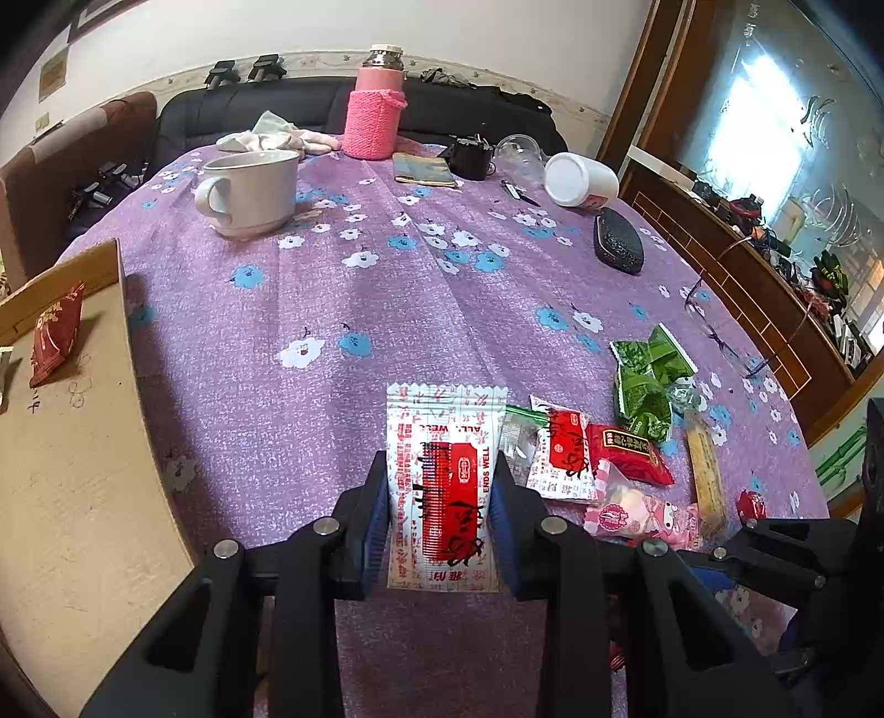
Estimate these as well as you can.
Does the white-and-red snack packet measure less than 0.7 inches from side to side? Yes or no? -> no
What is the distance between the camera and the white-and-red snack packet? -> 4 inches
